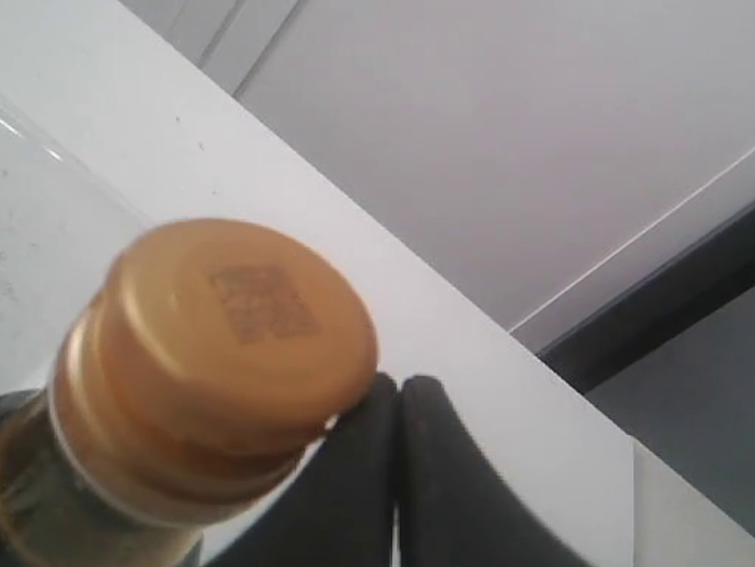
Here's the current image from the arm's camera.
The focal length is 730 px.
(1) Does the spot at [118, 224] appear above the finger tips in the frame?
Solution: yes
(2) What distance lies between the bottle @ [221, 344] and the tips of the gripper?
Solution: around 37mm
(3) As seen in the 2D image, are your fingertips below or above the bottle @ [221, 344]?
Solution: below
